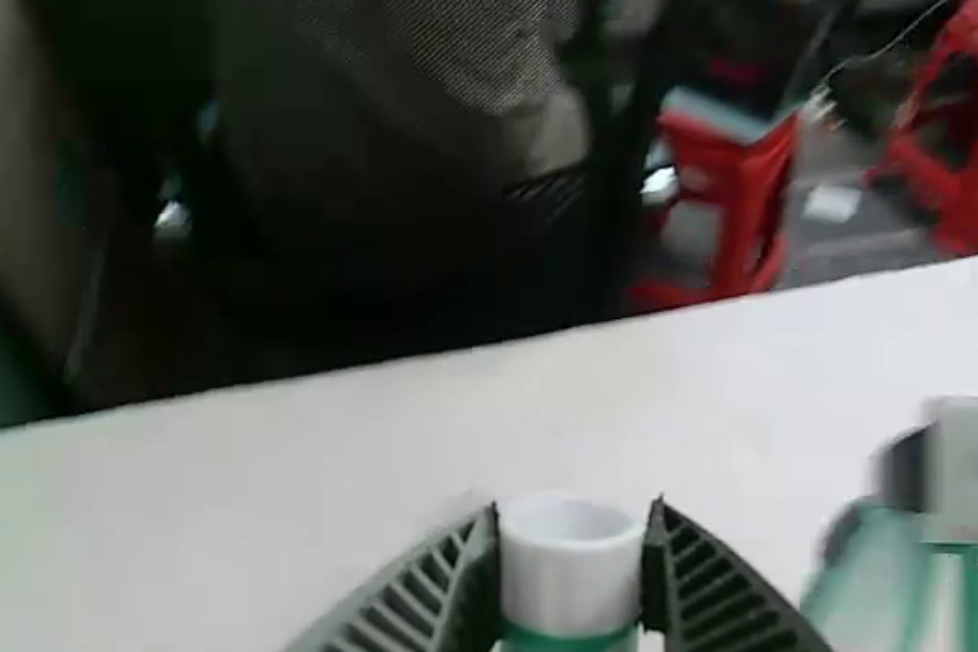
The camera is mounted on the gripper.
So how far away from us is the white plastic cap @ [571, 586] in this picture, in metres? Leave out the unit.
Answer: 0.117
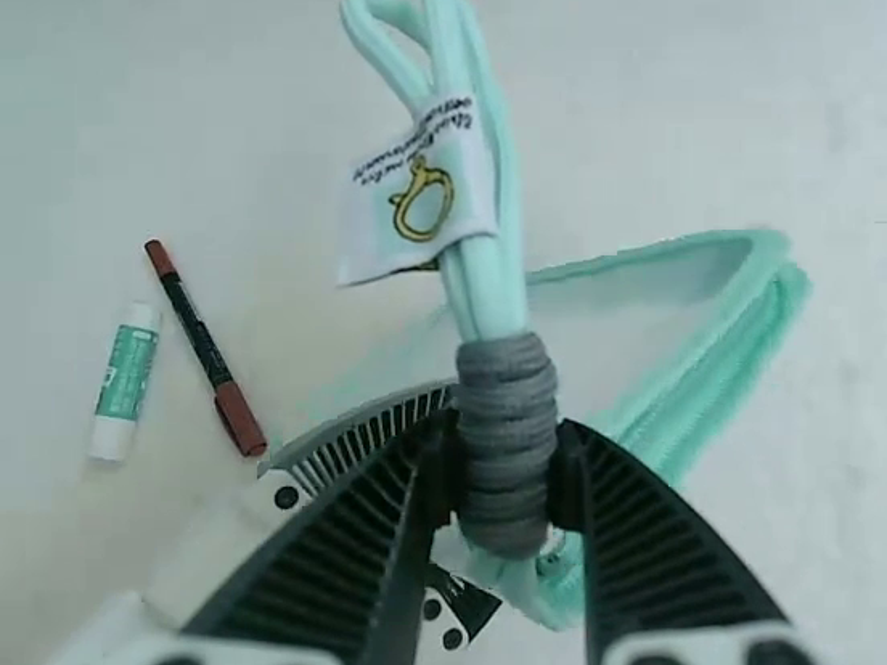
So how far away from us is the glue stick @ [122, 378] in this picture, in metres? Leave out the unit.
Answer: 0.354
